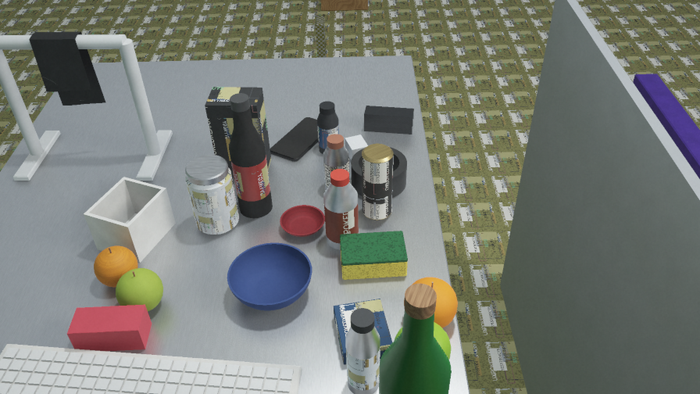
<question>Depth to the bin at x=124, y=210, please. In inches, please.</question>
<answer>44.1</answer>
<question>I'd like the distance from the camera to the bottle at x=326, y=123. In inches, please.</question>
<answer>48.4</answer>
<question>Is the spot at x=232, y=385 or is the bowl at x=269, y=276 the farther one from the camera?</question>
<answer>bowl at x=269, y=276</answer>
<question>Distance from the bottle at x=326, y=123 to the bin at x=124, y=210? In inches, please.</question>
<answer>16.0</answer>
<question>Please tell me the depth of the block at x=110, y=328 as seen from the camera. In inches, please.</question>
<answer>35.3</answer>
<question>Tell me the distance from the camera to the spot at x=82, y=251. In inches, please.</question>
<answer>42.6</answer>
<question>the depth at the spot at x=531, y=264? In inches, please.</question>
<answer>69.6</answer>
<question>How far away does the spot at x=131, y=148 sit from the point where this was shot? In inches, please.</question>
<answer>51.6</answer>
